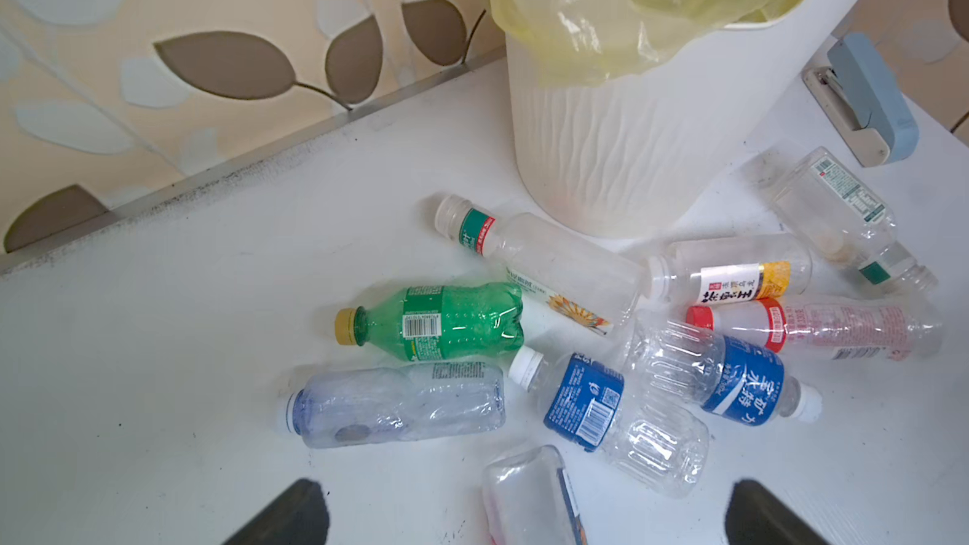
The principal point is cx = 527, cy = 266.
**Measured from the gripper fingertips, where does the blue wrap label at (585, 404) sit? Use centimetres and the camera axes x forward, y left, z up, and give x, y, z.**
(21.9, -4.4, -4.5)

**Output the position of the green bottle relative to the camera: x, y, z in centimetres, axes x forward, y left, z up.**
(33.8, 7.8, -4.1)

